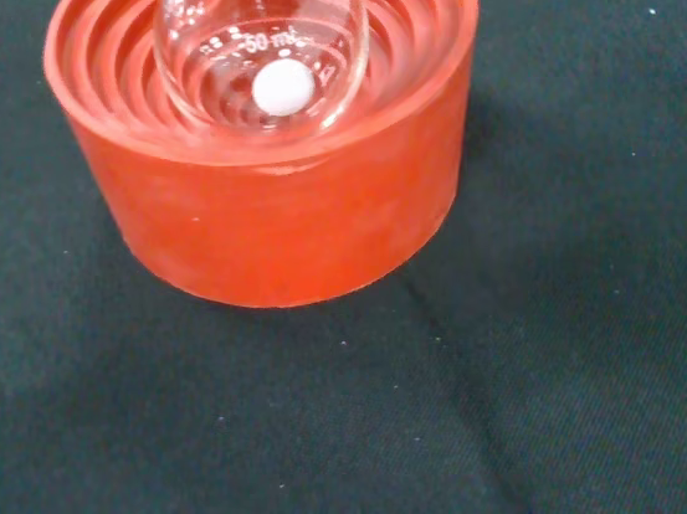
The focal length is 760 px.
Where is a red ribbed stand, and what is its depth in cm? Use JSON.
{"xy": [266, 185], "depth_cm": 14.5}
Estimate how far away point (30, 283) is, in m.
0.19
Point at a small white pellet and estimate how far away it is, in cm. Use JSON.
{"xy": [283, 86], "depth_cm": 15.6}
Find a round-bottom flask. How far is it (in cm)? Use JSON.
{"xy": [263, 36], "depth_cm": 15.6}
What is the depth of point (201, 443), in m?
0.16
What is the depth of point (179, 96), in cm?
16.4
